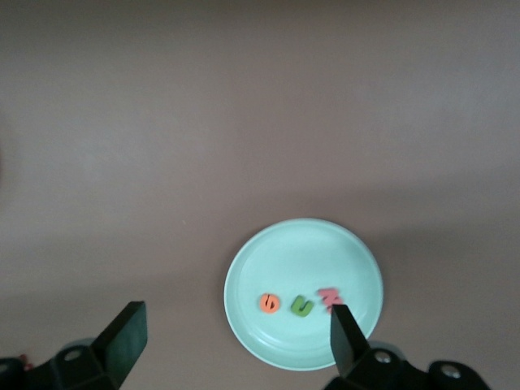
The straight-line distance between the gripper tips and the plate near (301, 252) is 250 mm.
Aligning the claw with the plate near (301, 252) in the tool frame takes 63 mm to the right and 40 mm down.
